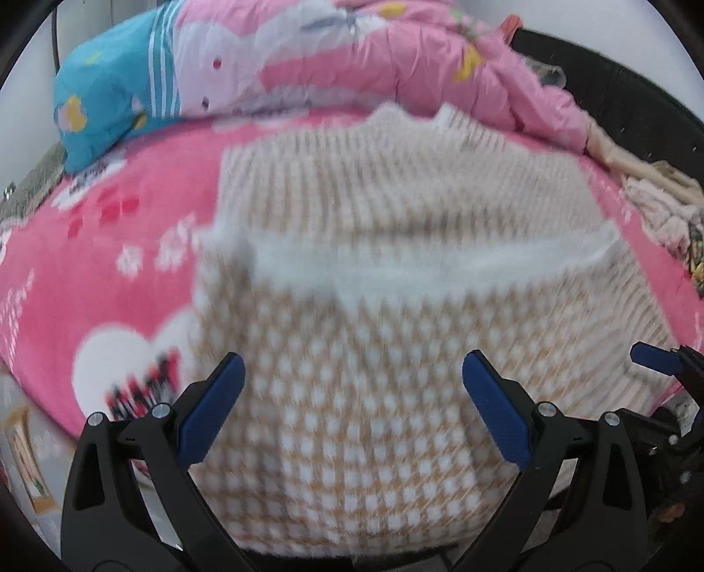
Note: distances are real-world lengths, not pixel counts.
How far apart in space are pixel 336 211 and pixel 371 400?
0.13 m

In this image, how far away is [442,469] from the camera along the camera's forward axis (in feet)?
0.35

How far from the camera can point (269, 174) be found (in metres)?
0.19

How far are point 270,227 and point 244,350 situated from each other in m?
0.08

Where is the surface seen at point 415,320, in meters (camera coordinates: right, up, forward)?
(0.033, -0.021, 0.140)

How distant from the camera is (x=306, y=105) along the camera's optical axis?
435 mm

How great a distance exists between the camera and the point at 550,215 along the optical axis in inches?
7.89

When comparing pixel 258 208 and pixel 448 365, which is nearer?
pixel 448 365

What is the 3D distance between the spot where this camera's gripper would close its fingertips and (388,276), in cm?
4.8

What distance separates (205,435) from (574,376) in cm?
18.5

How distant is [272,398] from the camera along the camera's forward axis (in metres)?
0.12

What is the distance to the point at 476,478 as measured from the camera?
102 mm

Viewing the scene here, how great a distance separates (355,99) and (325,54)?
112 millimetres

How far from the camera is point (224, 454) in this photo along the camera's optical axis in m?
0.10

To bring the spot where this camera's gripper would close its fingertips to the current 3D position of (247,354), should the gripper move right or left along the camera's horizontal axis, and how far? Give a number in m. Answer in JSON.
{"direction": "left", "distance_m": 0.055}

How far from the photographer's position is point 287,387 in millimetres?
126

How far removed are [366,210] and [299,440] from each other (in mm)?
154

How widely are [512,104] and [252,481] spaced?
2.238 ft

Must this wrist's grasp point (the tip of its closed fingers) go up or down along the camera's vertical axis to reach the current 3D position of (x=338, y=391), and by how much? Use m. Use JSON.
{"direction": "down", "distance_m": 0.021}

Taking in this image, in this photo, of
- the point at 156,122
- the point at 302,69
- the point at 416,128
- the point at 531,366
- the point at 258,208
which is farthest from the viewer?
the point at 156,122

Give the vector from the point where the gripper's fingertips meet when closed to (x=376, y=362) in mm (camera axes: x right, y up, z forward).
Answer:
(12, -6, 1)

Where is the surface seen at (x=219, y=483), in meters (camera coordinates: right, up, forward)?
(-0.066, -0.099, 0.092)

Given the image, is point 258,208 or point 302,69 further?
point 302,69

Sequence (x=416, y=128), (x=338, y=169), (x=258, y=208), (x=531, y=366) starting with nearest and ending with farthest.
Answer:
(x=531, y=366), (x=258, y=208), (x=338, y=169), (x=416, y=128)

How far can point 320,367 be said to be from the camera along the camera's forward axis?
5.13 inches

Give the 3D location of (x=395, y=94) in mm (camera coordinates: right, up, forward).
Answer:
(79, 348, 414)

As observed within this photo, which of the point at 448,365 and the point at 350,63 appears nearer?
the point at 448,365
